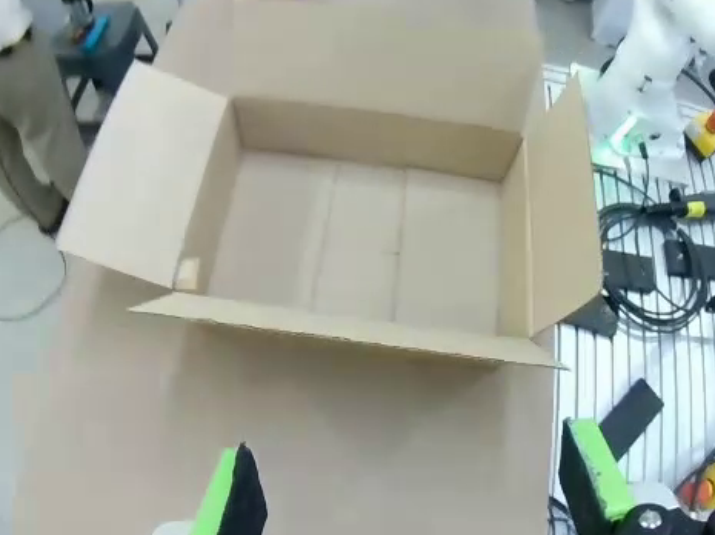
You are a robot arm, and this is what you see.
**Which is further off, the spot at <391, 177> or the spot at <137, 458>?**
spot at <391, 177>

**What is the depth value of the spot at <557, 17> (cm)? A rough figure will do. Number only.**
219

**Which would the camera see as farther away: the spot at <211, 203> or the spot at <572, 375>?**
spot at <572, 375>

